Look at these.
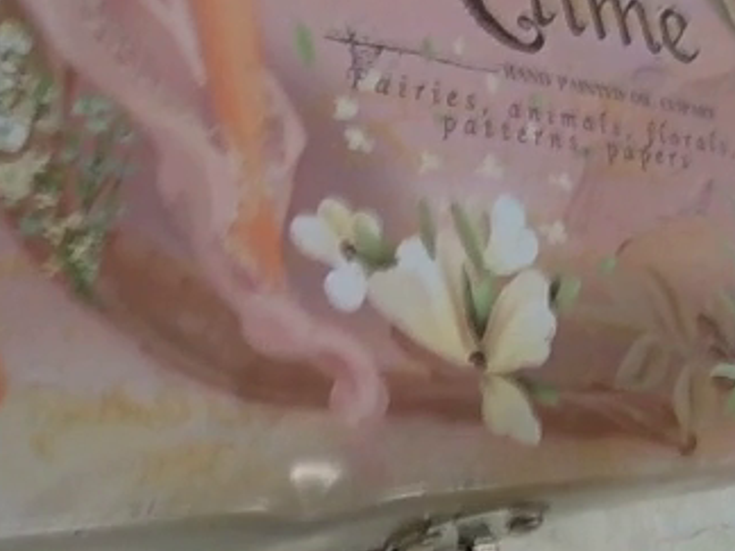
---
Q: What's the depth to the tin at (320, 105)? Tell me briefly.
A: Roughly 10.5 cm.
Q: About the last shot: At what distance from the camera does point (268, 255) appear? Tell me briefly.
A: 9.4 cm from the camera.
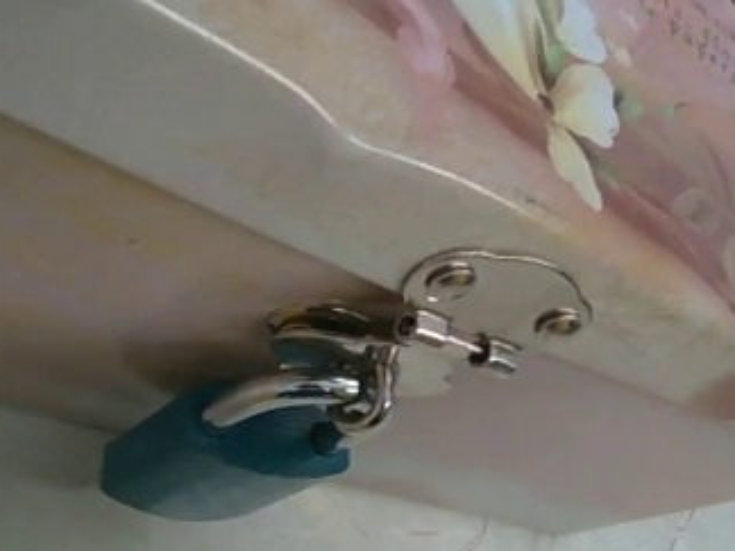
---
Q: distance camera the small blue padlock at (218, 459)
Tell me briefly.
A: Estimated at 11.1 cm.
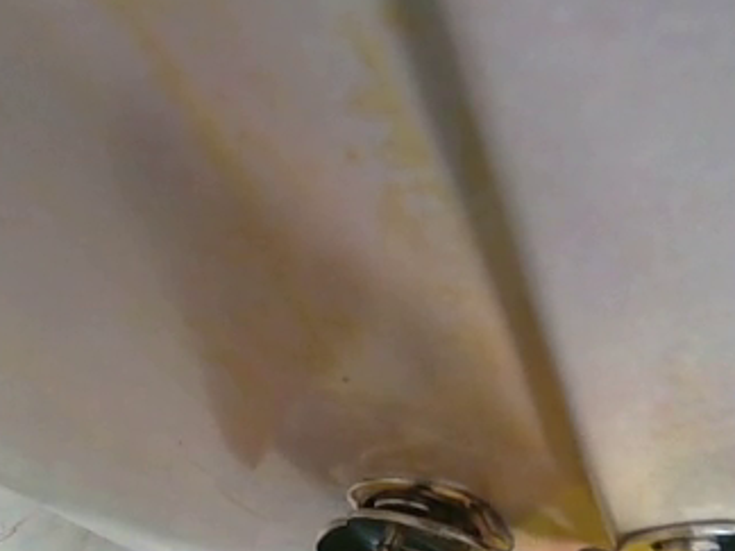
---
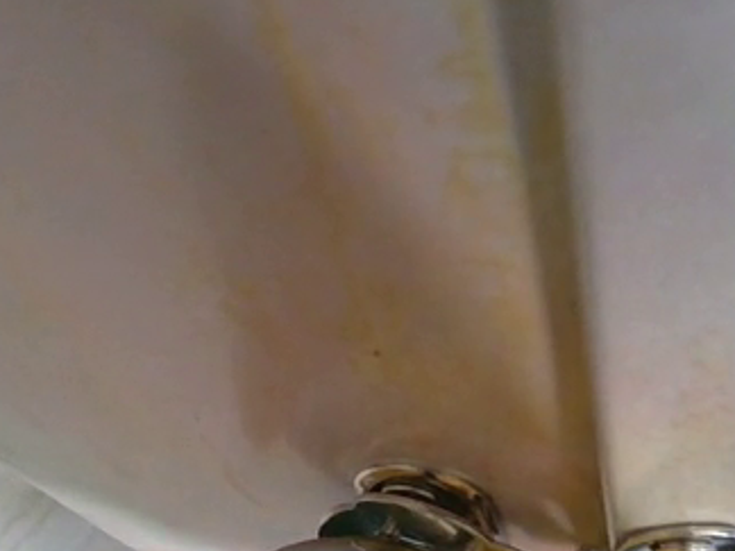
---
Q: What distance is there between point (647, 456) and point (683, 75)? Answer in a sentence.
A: The distance is about 3.4 cm.
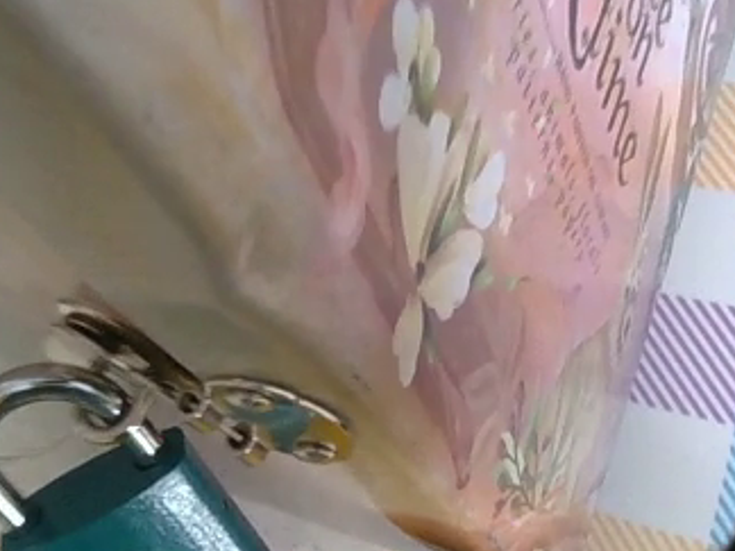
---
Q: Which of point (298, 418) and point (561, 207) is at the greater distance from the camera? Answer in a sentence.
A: Point (561, 207) is the farther one.
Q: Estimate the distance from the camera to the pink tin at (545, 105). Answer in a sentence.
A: I'd say 11.1 cm.
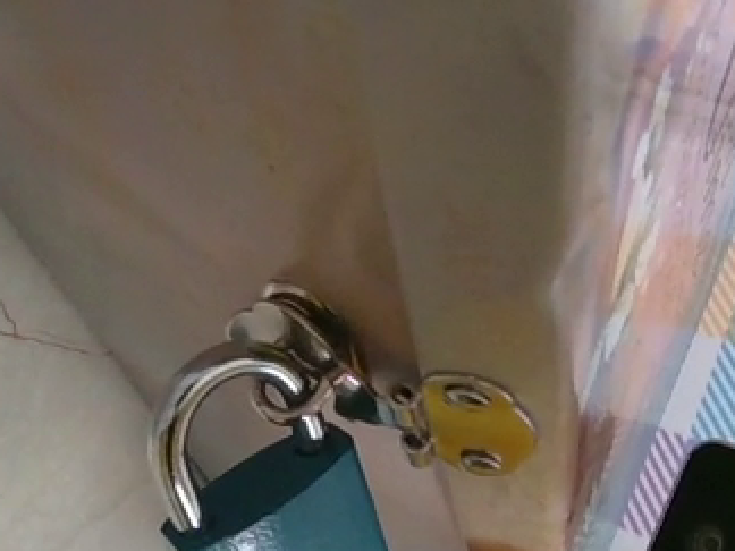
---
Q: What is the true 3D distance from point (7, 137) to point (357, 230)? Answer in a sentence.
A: My estimate is 5.1 cm.
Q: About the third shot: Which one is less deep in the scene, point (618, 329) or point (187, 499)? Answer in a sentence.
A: Point (618, 329) is in front.
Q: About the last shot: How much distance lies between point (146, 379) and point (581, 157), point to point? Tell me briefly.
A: ~11.4 cm
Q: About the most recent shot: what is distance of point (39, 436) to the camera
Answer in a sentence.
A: That's 14.9 cm.
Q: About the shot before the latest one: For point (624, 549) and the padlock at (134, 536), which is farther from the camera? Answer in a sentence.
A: I'd go with point (624, 549).
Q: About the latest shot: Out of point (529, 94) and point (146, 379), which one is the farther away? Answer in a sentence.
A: It's point (146, 379).
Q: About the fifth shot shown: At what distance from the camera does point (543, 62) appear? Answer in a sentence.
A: Its depth is about 10.7 cm.
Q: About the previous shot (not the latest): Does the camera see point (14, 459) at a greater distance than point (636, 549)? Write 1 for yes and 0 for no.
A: 0
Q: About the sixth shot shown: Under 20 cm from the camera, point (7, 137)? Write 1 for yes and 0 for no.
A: 1
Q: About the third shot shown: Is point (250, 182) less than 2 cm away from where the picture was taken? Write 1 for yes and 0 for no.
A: 0
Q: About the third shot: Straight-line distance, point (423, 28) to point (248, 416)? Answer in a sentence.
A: They're about 4.7 cm apart.
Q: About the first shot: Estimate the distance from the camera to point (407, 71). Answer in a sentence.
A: I'd estimate 11.4 cm.
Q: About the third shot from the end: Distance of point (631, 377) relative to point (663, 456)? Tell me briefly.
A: Roughly 1.0 cm in a straight line.
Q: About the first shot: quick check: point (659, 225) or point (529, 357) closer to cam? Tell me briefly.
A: Point (529, 357), it seems.
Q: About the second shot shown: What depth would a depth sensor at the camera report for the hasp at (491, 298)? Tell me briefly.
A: About 9.0 cm.
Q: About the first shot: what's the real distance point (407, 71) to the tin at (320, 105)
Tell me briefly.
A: approx 1.5 cm
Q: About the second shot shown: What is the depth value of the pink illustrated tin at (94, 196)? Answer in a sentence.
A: I'd estimate 8.0 cm.
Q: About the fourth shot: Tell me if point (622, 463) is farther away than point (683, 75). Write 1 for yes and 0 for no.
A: 1
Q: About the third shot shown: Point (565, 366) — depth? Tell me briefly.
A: Around 6.6 cm.
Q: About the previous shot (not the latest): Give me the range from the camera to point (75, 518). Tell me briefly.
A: Close to 9.9 cm.
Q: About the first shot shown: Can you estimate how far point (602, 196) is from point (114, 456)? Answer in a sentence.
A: It comes to 7.8 cm.
